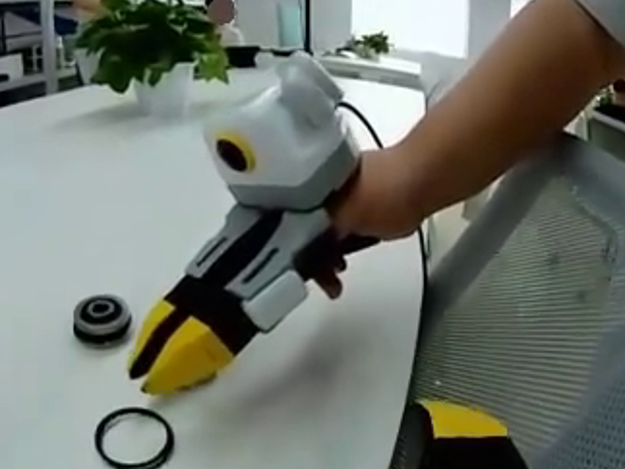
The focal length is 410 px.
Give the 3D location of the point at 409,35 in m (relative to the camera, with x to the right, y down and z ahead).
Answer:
(1.496, -2.645, 5.115)

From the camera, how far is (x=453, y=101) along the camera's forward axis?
0.845 ft

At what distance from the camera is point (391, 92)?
1.532 metres

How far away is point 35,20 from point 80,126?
2521 millimetres

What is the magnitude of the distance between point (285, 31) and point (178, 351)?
7.130 ft

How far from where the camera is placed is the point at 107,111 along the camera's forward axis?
0.879 m

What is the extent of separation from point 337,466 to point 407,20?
5857mm

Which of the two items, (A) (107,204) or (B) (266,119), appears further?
(A) (107,204)

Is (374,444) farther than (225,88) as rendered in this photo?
No

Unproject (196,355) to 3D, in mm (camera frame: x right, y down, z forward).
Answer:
(-57, 62, 197)

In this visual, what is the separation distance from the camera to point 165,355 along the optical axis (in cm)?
19.5

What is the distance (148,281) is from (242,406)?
0.151 meters

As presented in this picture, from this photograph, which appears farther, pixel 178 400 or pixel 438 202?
pixel 438 202

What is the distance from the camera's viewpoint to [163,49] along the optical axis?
0.774m

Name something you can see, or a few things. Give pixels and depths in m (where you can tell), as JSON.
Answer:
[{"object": "ring", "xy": [132, 442]}, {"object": "wheel", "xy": [103, 320], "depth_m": 0.250}, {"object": "potted plant", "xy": [148, 43], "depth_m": 0.759}, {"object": "mesh chair", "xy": [585, 312]}]

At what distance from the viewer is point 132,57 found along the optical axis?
768 millimetres

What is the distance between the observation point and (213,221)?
1.447ft

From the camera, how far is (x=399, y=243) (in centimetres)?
45.4
